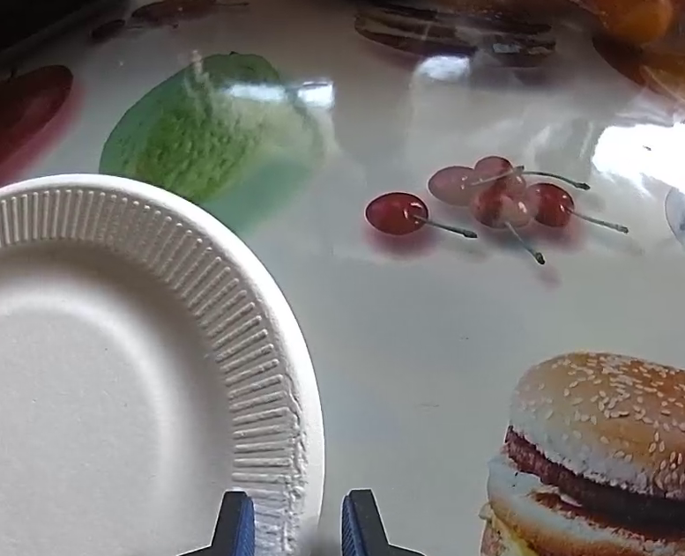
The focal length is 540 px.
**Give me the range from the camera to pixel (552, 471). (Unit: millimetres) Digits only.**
128

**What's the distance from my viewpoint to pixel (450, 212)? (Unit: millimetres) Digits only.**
172

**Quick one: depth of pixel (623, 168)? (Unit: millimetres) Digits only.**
183

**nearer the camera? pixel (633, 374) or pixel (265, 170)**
pixel (633, 374)

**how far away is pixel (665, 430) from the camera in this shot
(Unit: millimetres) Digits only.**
132

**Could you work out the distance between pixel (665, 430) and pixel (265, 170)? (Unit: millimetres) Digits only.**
152

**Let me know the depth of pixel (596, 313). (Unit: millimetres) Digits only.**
151

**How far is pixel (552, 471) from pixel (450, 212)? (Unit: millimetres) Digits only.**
85

